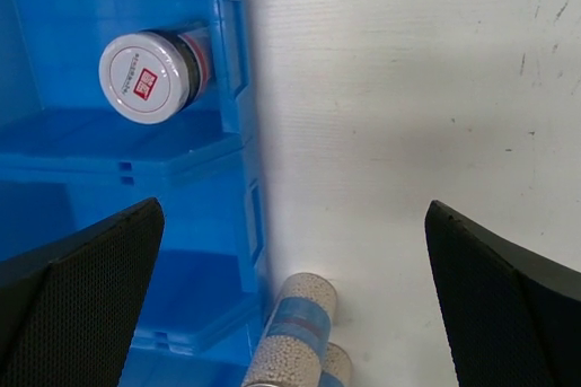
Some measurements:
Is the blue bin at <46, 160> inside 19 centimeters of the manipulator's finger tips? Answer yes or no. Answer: no
